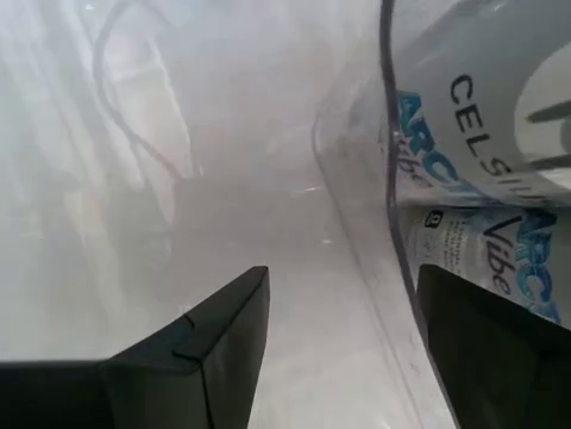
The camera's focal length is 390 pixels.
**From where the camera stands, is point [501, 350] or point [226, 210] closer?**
point [501, 350]

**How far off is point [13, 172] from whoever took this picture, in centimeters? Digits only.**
16.1

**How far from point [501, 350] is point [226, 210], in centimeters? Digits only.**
12.9

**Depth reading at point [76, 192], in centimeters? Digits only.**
16.5

